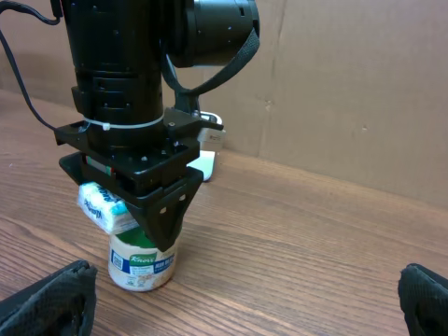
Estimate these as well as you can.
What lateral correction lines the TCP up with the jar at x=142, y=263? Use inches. left: 4 in
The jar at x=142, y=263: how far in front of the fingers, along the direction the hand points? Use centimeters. around 14 cm
